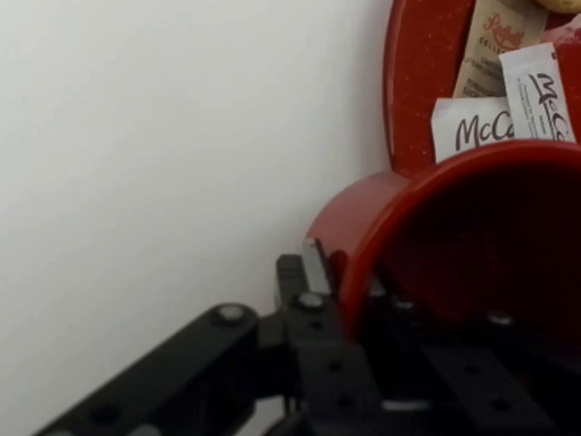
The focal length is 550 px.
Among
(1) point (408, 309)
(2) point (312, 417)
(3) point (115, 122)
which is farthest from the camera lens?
(3) point (115, 122)

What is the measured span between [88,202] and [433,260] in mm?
140

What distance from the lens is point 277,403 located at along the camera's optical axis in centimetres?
23.4

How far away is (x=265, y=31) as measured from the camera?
0.233 meters

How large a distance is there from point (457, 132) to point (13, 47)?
0.600ft

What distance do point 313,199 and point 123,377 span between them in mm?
151

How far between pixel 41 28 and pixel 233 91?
8.2cm

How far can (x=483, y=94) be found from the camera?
0.786 feet

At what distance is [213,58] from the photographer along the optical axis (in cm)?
22.8

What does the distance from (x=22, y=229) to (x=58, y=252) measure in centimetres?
1.7

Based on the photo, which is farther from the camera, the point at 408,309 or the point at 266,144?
the point at 266,144

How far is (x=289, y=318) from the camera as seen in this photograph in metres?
0.125

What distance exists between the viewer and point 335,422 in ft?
0.281

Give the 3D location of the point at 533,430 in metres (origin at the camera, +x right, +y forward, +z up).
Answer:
(0.036, 0.087, -0.032)

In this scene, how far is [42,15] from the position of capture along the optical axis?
0.695ft

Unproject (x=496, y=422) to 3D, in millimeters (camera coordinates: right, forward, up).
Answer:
(31, 89, -32)

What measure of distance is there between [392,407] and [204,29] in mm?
177

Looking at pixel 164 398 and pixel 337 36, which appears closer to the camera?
pixel 164 398

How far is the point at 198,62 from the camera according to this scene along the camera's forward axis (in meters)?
0.227

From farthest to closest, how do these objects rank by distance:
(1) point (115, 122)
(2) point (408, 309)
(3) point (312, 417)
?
(1) point (115, 122)
(2) point (408, 309)
(3) point (312, 417)

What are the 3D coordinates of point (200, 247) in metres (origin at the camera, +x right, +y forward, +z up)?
(-0.038, 0.228, -0.012)

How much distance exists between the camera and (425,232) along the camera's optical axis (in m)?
0.221

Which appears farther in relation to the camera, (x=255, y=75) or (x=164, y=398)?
(x=255, y=75)
